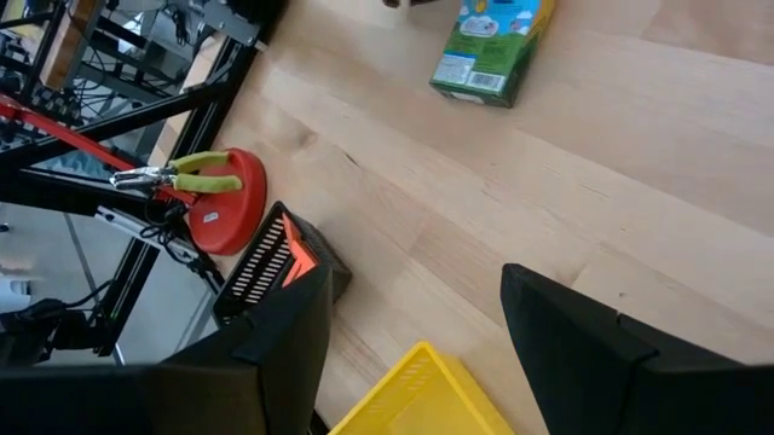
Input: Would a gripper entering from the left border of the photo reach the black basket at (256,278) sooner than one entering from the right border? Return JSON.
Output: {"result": "yes"}
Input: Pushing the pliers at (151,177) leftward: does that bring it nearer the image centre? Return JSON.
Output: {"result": "no"}
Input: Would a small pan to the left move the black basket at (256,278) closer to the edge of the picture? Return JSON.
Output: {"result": "no"}
